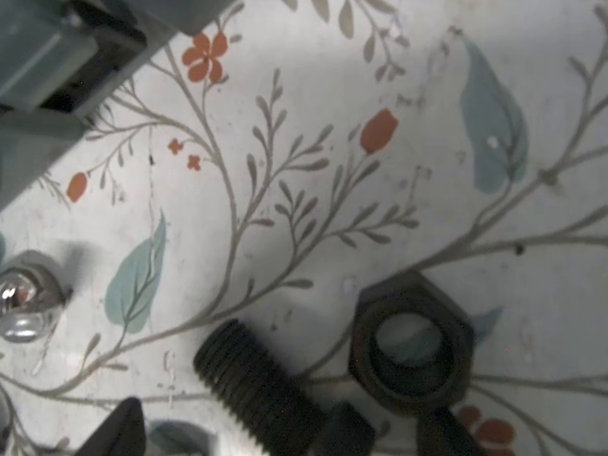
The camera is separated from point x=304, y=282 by 10.5 centimeters.
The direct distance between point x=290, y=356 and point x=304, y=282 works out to 1.8 centimeters.
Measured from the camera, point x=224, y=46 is 10.3 centimeters away.
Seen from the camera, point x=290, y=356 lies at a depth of 10.8 centimeters.
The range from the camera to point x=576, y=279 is 9.2 centimeters.
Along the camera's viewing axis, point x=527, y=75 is 9.0 centimeters out.
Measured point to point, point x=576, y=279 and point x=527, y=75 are 4.1 centimeters apart.
